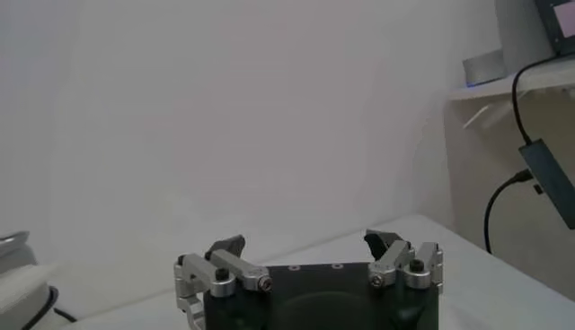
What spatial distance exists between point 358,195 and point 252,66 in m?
0.323

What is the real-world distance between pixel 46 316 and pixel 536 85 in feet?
2.038

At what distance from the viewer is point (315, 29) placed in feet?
1.743

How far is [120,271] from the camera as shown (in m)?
0.582

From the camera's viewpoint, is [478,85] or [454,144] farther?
[454,144]

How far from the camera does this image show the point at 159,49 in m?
0.512

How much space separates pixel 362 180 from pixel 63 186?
573 mm

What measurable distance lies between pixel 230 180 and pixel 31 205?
375mm

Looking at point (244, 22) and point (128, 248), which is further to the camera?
point (128, 248)

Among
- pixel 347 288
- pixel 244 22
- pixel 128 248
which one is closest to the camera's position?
pixel 347 288

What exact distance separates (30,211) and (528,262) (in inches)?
39.89

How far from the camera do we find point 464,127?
598 millimetres

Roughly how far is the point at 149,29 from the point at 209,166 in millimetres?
258

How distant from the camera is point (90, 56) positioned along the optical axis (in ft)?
1.657

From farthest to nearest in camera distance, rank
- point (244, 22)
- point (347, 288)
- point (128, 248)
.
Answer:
point (128, 248) → point (244, 22) → point (347, 288)

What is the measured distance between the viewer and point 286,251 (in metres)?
0.607

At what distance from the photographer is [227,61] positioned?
0.526 metres

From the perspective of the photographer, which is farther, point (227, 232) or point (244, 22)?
point (227, 232)

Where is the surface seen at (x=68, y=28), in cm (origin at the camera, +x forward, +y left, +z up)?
(49.5, 37.4, 24.1)

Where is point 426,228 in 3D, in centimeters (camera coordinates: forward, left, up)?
(53.7, -24.8, -10.5)

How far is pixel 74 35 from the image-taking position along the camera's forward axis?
1.631 ft

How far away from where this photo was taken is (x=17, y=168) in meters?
0.540

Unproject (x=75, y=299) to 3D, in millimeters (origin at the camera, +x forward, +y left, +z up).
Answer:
(584, 429, -256)
